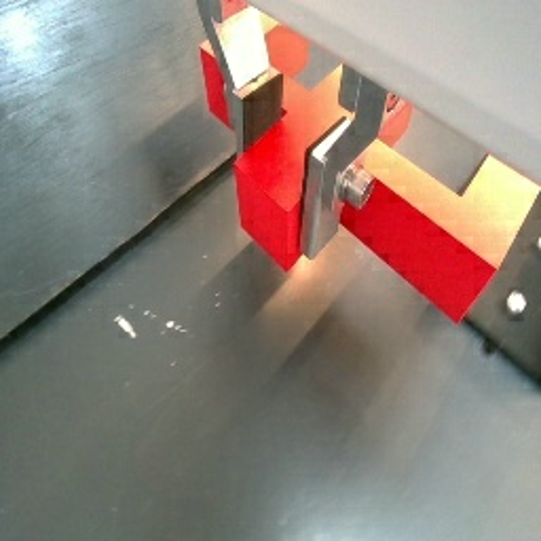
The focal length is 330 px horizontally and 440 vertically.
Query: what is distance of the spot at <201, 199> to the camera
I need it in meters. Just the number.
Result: 0.256
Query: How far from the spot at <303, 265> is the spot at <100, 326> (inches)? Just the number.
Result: 5.3
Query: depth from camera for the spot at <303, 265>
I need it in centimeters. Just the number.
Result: 22.8
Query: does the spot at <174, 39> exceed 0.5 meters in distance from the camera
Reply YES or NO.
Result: NO
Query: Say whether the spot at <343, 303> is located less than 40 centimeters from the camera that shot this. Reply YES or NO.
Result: YES
